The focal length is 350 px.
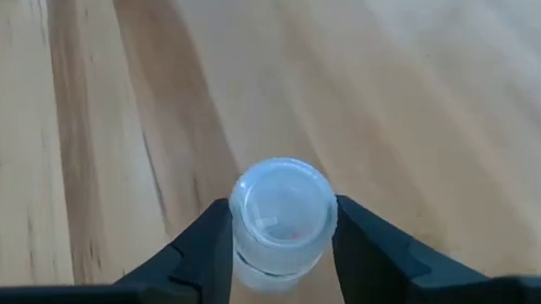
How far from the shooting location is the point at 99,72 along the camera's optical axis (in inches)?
8.45

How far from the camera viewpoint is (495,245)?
0.604 ft

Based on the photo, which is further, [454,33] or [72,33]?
[454,33]

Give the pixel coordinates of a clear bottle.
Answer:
[282, 222]

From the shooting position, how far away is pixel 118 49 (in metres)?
0.23

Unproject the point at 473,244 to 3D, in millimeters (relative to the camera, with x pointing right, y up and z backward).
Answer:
(103, -47, -183)

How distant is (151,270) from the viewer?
0.06 m

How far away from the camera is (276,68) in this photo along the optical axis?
22.9cm

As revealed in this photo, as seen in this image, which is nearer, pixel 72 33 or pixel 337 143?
pixel 337 143

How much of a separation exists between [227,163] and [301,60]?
0.09 m

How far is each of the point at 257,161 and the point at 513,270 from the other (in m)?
0.14

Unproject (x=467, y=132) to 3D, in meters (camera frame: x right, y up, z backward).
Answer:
(0.118, 0.012, -0.218)

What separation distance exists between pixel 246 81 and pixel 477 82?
0.503 feet

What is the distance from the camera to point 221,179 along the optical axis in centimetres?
18.7

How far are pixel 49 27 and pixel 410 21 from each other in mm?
258

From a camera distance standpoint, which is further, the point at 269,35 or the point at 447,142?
the point at 269,35

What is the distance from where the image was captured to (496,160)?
0.21 m

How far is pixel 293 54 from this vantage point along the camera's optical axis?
0.24 meters
